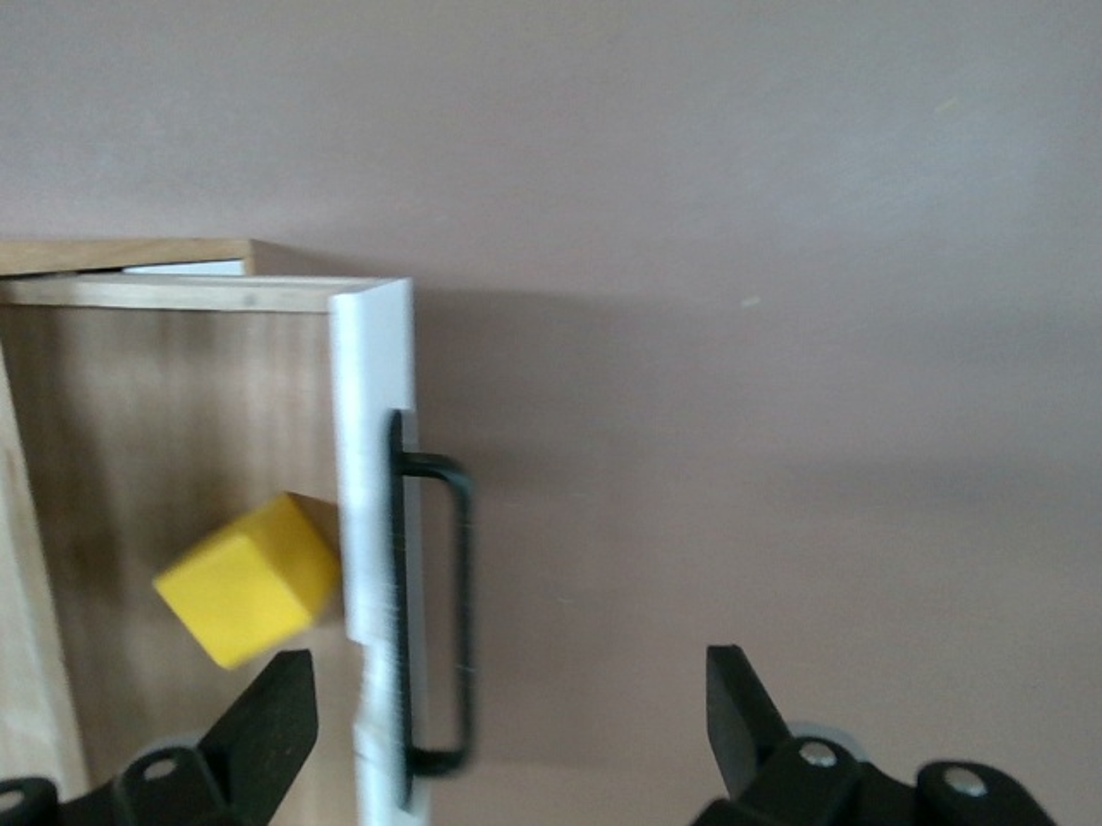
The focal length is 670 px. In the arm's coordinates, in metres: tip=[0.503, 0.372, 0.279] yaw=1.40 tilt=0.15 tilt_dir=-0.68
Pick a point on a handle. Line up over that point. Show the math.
Handle: pixel (465, 603)
Spot straight below the gripper: (566, 401)
Gap right in the image ~ -0.040 m
Gap up in the image ~ -0.063 m
Image right, in the arm's axes = (cos(yaw), sin(yaw)) = (cos(1.40), sin(1.40)) = (0.170, 0.985)
Image up, in the arm's axes = (-sin(yaw), cos(yaw)) = (-0.985, 0.170)
Move = gap right * image right + gap up * image up = -0.040 * (0.170, 0.985) + (-0.063) * (-0.985, 0.170) = (0.055, -0.050) m
New position = tip + move = (0.503, 0.372) + (0.055, -0.050) = (0.558, 0.322) m
Distance to move = sqrt(0.055**2 + (-0.050)**2) = 0.074 m
Lined up before the move (within 0.02 m)? 0.074 >= 0.02, so no
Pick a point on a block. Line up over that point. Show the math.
Block: pixel (245, 580)
Spot straight below the gripper: (566, 401)
Gap right in the image ~ -0.127 m
Gap up in the image ~ -0.038 m
Image right, in the arm's axes = (cos(yaw), sin(yaw)) = (cos(1.40), sin(1.40)) = (0.170, 0.985)
Image up, in the arm's axes = (-sin(yaw), cos(yaw)) = (-0.985, 0.170)
Move = gap right * image right + gap up * image up = -0.127 * (0.170, 0.985) + (-0.038) * (-0.985, 0.170) = (0.016, -0.132) m
New position = tip + move = (0.503, 0.372) + (0.016, -0.132) = (0.519, 0.240) m
Distance to move = sqrt(0.016**2 + (-0.132)**2) = 0.133 m
Lined up before the move (within 0.02 m)? 0.133 >= 0.02, so no
